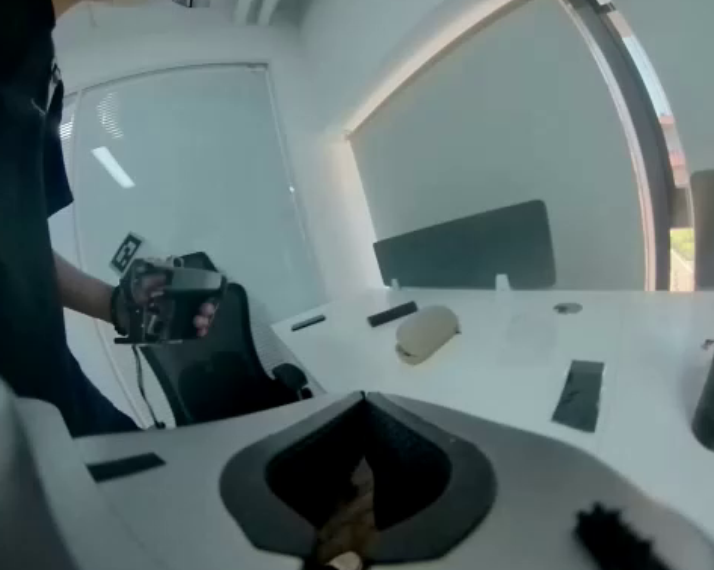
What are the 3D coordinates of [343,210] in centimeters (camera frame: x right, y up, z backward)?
(-8.5, 45.6, -135.0)

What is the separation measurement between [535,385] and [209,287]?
1.545 feet

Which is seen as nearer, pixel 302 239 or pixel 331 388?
pixel 331 388

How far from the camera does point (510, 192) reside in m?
0.666

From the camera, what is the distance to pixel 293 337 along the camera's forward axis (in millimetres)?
850

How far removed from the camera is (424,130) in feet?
2.807

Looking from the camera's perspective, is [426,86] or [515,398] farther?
[426,86]

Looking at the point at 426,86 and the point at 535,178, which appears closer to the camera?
the point at 535,178

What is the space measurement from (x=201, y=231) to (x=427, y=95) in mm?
1260

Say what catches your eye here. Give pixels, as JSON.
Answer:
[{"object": "glasses case", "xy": [429, 332]}]

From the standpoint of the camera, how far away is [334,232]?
1338 millimetres

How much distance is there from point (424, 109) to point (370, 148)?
43.6 centimetres

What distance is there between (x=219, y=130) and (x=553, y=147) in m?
1.556

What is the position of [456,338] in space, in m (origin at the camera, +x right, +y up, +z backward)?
(0.222, -0.121, -0.478)

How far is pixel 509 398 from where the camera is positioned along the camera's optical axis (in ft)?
0.865

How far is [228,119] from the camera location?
3.445 feet

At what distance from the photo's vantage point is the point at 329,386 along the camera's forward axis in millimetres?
444

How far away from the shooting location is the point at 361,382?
0.432 meters
